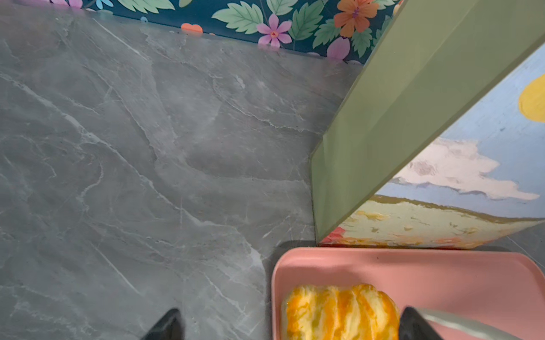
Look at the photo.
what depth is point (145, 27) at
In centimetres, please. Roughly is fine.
42

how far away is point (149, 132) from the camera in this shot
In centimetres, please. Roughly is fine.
34

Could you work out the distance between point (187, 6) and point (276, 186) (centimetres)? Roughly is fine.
29

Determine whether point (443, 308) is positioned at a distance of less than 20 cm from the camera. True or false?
False.

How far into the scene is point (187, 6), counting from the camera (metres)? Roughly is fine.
0.43

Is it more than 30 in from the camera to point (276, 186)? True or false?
False.

